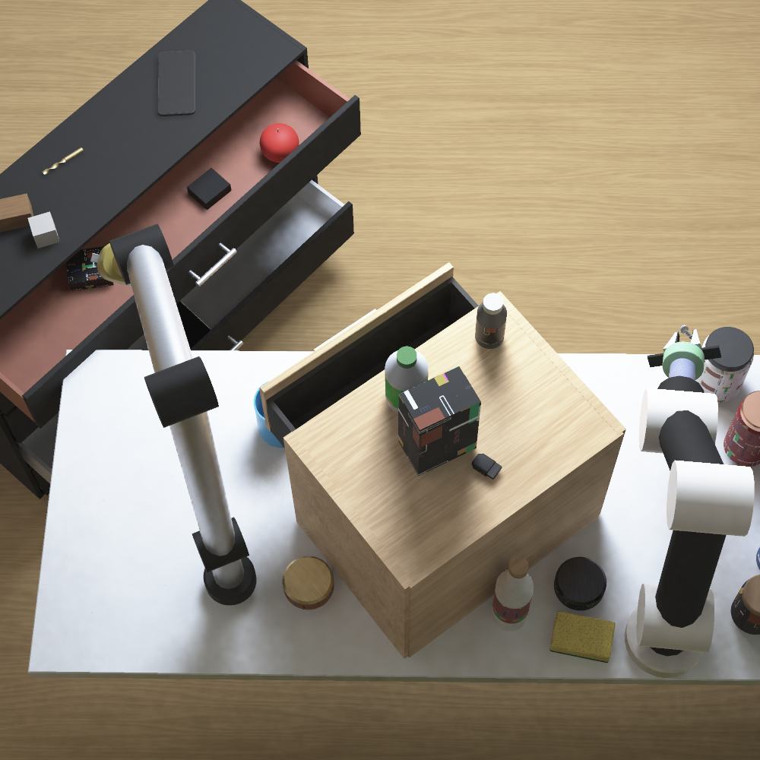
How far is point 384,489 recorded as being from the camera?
2335mm

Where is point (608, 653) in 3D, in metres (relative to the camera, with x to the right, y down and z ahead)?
(0.371, 0.444, 2.543)

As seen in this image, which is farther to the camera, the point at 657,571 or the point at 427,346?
the point at 657,571

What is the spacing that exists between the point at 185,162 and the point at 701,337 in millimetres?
1246

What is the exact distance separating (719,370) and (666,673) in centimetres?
52.6

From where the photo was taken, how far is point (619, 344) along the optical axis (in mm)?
3548

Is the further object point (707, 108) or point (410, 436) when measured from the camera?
point (707, 108)

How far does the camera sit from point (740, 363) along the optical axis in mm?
2662

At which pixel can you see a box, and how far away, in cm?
(438, 420), 220.8 cm

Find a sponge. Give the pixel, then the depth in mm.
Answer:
(582, 637), 2556 mm

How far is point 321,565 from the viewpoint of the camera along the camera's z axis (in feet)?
8.555

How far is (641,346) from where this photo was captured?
3.545 m

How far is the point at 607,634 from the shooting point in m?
2.557

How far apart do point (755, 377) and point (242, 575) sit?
97.7cm

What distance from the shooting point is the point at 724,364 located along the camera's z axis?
2.661m

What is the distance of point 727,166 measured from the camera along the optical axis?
3.765 metres

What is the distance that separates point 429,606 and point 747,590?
52.6cm

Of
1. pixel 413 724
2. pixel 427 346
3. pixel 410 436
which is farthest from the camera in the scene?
pixel 413 724

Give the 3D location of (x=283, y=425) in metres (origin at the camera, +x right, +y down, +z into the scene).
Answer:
(-0.152, 0.071, 2.455)
